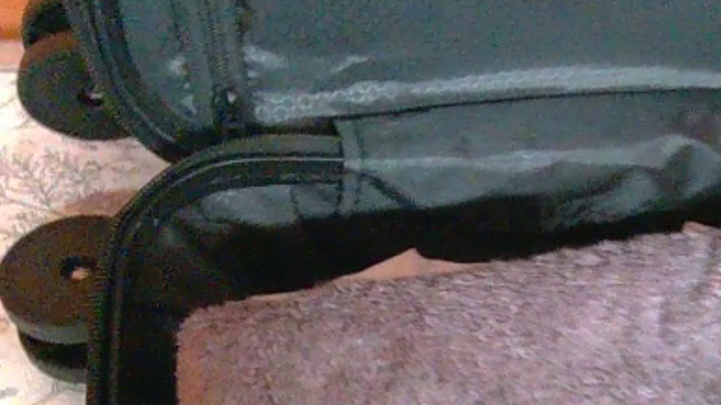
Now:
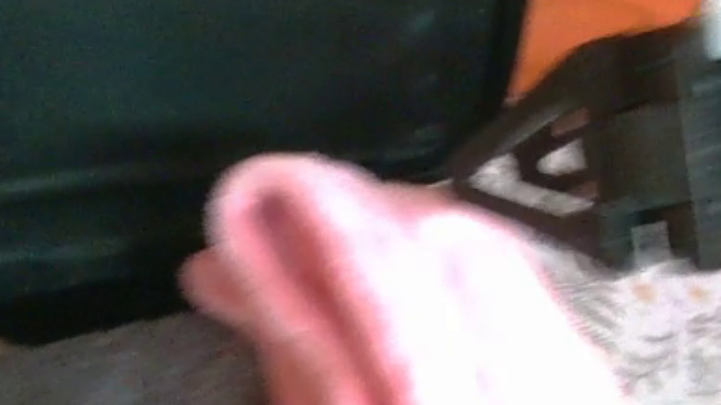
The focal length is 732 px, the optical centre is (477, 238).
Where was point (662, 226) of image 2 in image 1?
moved
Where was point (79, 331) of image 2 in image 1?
[473, 249]
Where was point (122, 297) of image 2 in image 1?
[519, 217]
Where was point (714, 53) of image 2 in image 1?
out of view
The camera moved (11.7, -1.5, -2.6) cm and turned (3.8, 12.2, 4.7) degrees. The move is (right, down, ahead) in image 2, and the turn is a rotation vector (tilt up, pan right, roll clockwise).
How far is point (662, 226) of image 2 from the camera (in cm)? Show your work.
Same point in image 1: it moved, so can't triangulate
Depth by eye ≈ 20.0 cm
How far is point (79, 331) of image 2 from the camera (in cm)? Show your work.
Same point in image 1: (473, 249)
Lens distortion: small
Corrected for the turn = (473, 249) rotated by (-3.8, -12.2, -4.7) degrees = (317, 305)
Disparity in x = 317 − 79 = 238 px
Pixels from centre = 317 − 477 = -160 px
Depth = (focal length × move right − pixels from centre × move ahead) ÷ disparity = (732 × 11.7 − (-160) × (-2.6)) ÷ 238 = (8564.4 − 416) ÷ 238 = 8148.4 ÷ 238 = 34.2 cm
